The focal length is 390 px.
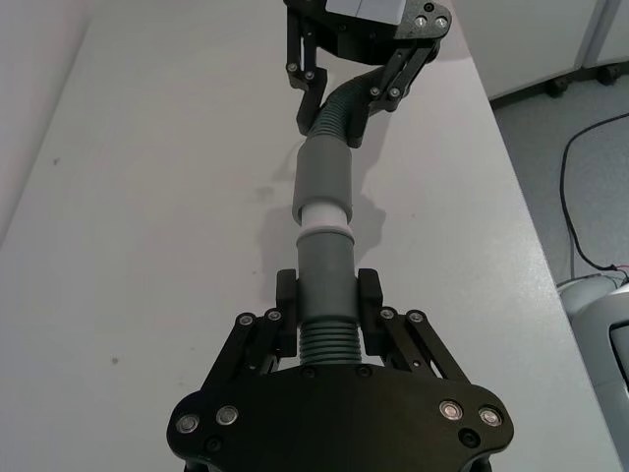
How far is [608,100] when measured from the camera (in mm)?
1218

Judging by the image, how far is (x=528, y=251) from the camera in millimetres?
269

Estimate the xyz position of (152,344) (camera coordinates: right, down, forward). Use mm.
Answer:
(-130, 87, 312)

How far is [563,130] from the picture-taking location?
120.1 centimetres

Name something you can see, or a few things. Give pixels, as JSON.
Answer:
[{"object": "black cable", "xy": [562, 187]}]

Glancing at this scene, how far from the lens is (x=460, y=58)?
1.281 ft

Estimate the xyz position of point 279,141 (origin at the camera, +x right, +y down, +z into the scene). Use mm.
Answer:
(-37, -103, 416)

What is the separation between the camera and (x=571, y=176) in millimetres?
1106

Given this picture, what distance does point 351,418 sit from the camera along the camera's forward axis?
110 millimetres

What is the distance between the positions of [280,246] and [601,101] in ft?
4.488

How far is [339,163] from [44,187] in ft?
1.368

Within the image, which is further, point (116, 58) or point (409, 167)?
point (116, 58)

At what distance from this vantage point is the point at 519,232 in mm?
278

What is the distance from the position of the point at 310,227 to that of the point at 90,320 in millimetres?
259

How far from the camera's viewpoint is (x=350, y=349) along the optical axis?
157mm

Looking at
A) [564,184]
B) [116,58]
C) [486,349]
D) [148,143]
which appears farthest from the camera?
[564,184]

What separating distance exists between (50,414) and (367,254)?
268mm

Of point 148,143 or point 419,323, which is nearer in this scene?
point 419,323
